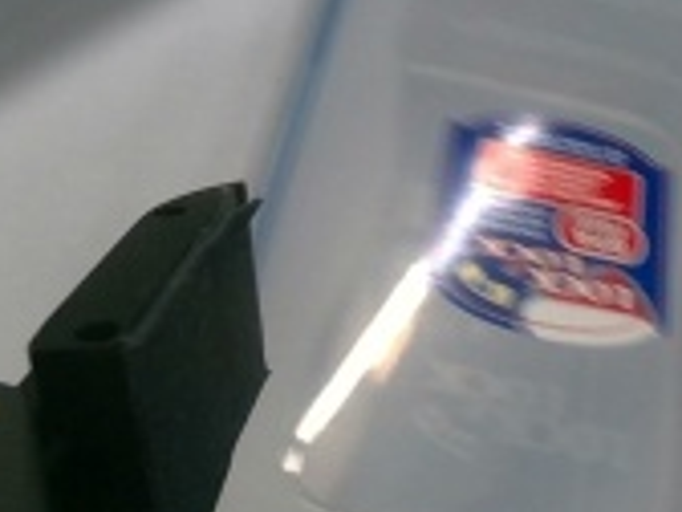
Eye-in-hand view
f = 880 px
[request] What depth does the camera see the container @ (546, 290) at? Round it.
[reply] Roughly 0.25 metres.
[request] Estimate the camera's range to point (452, 14). Round it.
[reply] 0.30 metres, roughly.
[request] Give me the depth of point (371, 351). Round it.
[reply] The depth is 0.24 metres.
[request] Is the distance from the camera to point (541, 388) greater than the distance to point (107, 457)?
[reply] Yes
[request] Give the depth of point (253, 168) relative to the camera. Round it.
[reply] 0.27 metres, roughly.
[request] What's the range from the camera to point (34, 327)? Round it.
[reply] It's roughly 0.24 metres from the lens.
[request] What's the camera's distance to point (66, 286)? Round it.
[reply] I'd estimate 0.25 metres.
[request] What's the distance between point (452, 14) and the container @ (546, 290)? Round it.
[reply] About 0.11 metres, straight-line.
